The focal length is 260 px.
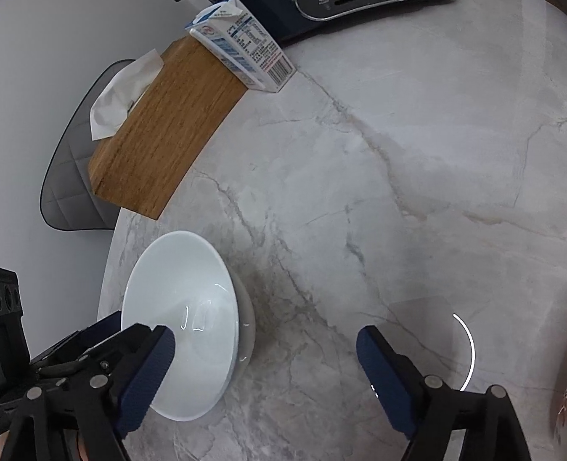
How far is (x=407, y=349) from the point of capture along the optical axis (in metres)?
0.12

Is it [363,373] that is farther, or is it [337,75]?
[337,75]

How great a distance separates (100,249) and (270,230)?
730 mm

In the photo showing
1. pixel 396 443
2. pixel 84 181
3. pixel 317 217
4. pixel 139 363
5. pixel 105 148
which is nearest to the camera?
pixel 139 363

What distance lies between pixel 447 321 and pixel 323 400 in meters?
0.09

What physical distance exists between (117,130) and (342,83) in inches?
9.04

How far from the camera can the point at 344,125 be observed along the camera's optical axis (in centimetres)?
17.9

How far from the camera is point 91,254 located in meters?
0.62

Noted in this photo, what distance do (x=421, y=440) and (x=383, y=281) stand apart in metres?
0.10

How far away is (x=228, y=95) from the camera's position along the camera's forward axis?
0.821ft

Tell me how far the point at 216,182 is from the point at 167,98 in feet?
0.34

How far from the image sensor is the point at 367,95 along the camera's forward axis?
6.96 inches

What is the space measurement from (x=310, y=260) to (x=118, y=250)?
0.913ft

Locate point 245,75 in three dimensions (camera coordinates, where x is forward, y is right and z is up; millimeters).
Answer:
(224, -35, 158)

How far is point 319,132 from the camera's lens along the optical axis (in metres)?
0.19

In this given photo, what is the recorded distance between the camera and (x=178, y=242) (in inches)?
6.17

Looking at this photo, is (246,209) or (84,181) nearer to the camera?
(246,209)

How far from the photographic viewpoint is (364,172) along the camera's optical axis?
0.16 metres

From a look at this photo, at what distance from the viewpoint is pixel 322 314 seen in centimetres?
14.6

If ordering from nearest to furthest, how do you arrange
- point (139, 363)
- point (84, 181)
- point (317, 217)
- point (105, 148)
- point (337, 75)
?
point (139, 363)
point (317, 217)
point (337, 75)
point (105, 148)
point (84, 181)

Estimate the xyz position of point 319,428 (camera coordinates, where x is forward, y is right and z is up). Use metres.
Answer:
(0.122, 0.025, -0.119)

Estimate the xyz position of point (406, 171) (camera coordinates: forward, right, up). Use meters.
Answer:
(0.146, 0.078, 0.038)

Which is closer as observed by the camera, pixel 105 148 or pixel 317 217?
pixel 317 217
